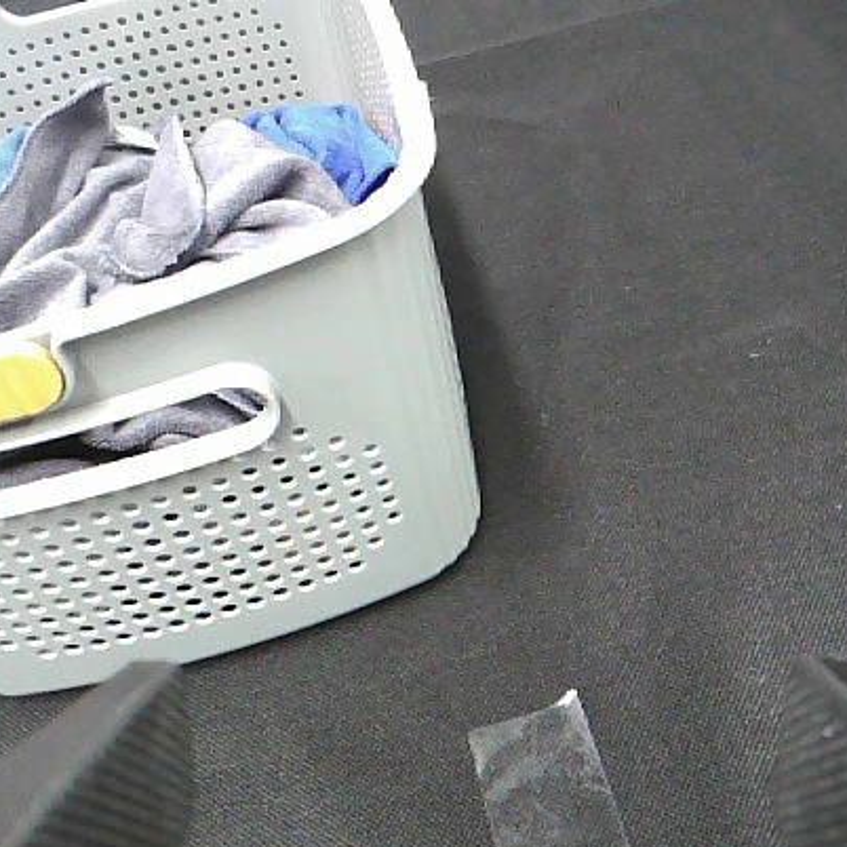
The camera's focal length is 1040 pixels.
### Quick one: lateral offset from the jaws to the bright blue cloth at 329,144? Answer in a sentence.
The horizontal offset in the image from the tool tip to the bright blue cloth at 329,144 is 2.7 inches to the left.

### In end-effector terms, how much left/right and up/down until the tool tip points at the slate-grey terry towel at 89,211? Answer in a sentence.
The horizontal and vertical correction to target the slate-grey terry towel at 89,211 is 6.6 inches to the left and 0.4 inches up.

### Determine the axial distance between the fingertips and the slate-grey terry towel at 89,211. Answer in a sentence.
Counting only the direction the gripper points, the slate-grey terry towel at 89,211 is ahead of the jaw tips by 14.5 inches.

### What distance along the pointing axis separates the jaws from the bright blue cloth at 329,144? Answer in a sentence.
The fingertips would draw level with the bright blue cloth at 329,144 after a forward move of 16.7 inches.

